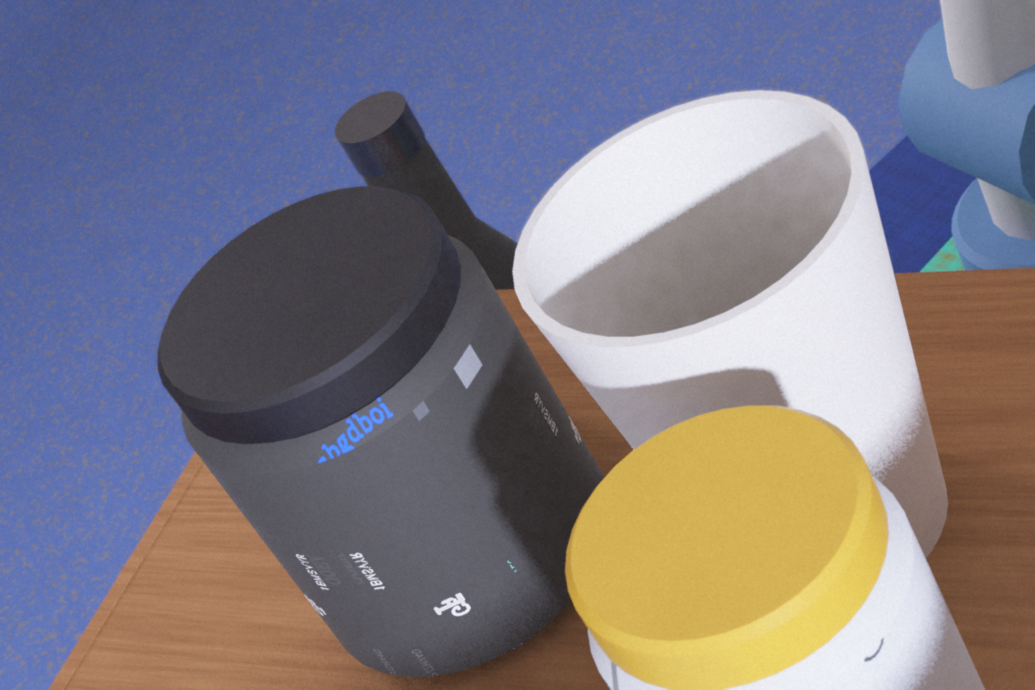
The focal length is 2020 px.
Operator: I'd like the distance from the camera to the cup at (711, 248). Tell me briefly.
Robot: Estimated at 50.4 cm.
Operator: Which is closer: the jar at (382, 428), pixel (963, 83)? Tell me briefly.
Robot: The closer one is the jar at (382, 428).
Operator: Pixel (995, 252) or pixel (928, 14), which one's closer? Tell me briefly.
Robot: It's pixel (995, 252).
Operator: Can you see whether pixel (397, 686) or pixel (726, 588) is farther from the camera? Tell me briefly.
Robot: pixel (397, 686)
